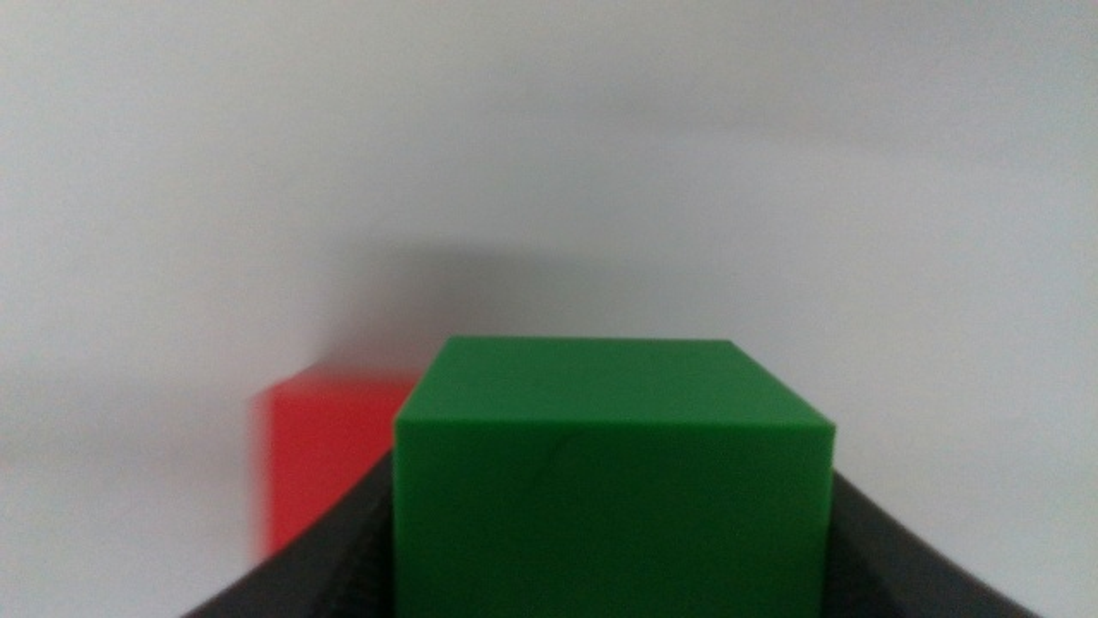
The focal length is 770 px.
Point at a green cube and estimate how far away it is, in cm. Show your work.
Position in the image: (611, 462)
Opposite edges: (395, 477), (831, 477)
Apparent span = 831 − 395 = 436 px
Real span ≈ 5.4 cm
Depth = focal length × real span ÷ apparent span = 770 × 5.4 ÷ 436 = 9.5 cm
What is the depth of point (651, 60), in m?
0.247
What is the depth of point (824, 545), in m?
0.095
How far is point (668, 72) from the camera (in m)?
0.247
